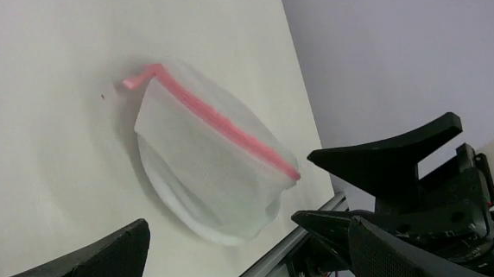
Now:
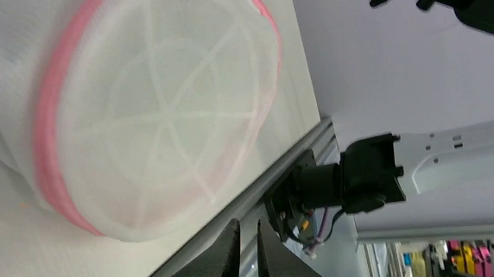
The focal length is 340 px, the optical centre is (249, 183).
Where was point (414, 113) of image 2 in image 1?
hidden
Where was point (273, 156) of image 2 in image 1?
[293, 224]
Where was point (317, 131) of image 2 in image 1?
[332, 203]
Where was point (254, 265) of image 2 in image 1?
out of view
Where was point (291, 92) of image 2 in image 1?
[308, 171]
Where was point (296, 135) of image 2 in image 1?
[313, 207]
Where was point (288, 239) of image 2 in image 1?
out of view
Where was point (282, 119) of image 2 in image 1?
[301, 193]
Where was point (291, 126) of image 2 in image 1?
[308, 199]
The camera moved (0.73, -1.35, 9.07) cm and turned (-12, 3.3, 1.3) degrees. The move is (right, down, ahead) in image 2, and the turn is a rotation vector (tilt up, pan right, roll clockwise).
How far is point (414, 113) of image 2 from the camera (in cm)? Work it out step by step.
In image 1: hidden, so can't triangulate
Depth by eye: about 67.4 cm
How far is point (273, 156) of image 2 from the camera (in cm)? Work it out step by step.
In image 1: (293, 224)
Lens distortion: small
Corrected for the turn = (293, 224) rotated by (12, -3.3, -1.3) degrees = (273, 152)
Shift in y = 152 - 156 = -4 px, too small to triangulate
Depth by eye: about 46.1 cm
